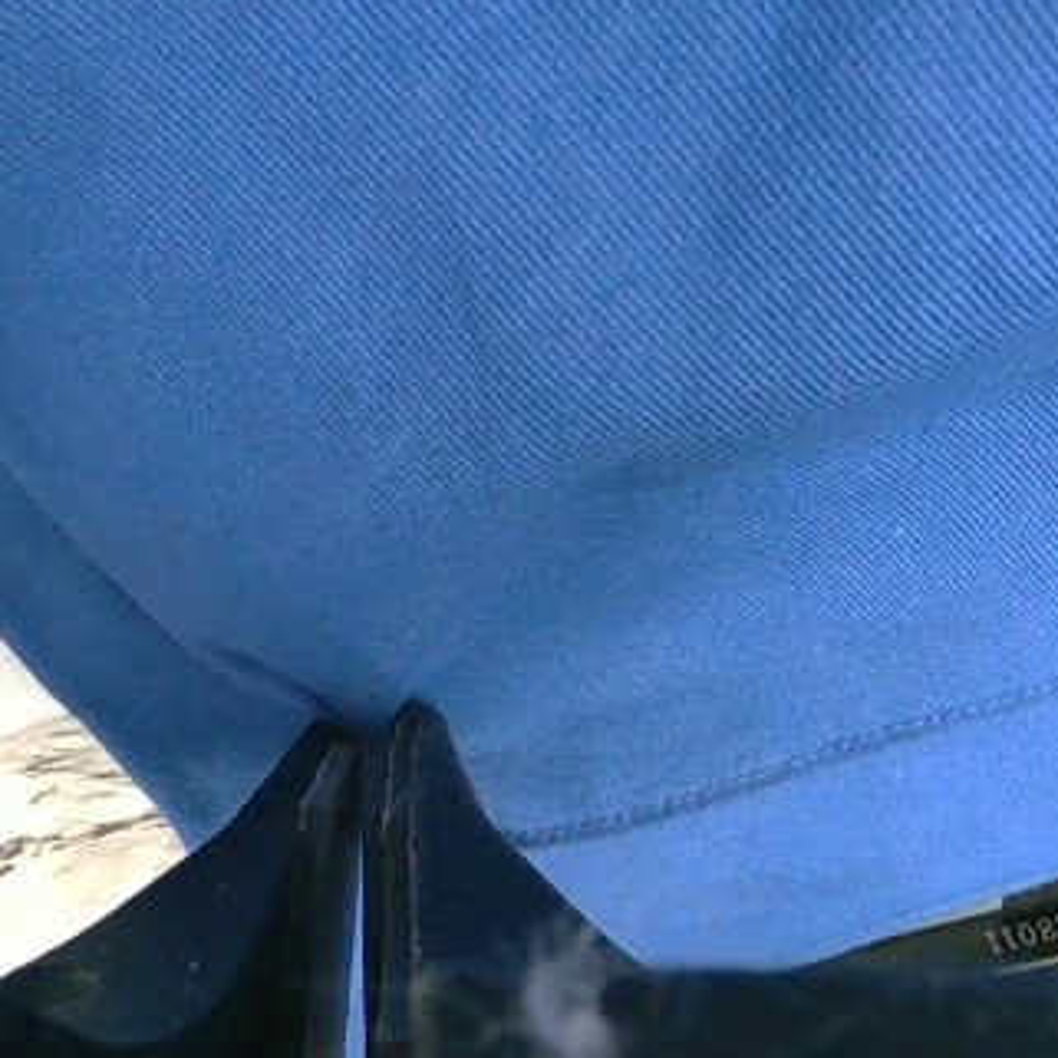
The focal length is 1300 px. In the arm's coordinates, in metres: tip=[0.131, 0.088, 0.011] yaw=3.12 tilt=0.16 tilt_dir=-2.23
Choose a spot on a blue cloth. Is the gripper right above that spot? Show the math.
Blue cloth: at (786, 301)
Going straight down, the gripper lands at: (371, 745)
Offset right in the image ~ 0.033 m
Offset up in the image ~ 0.065 m
Image right, in the arm's axes = (cos(yaw), sin(yaw)) = (cos(3.12), sin(3.12)) = (-1.000, 0.022)
Image up, in the arm's axes = (-sin(yaw), cos(yaw)) = (-0.022, -1.000)
Move = offset right * image right + offset up * image up = 0.033 * (-1.000, 0.022) + 0.065 * (-0.022, -1.000) = (-0.034, -0.064) m
New position = tip + move = (0.131, 0.088) + (-0.034, -0.064) = (0.097, 0.024) m
Distance to move = sqrt((-0.034)**2 + (-0.064)**2) = 0.072 m
Lined up (within 0.02 m)? 0.072 >= 0.02, so no
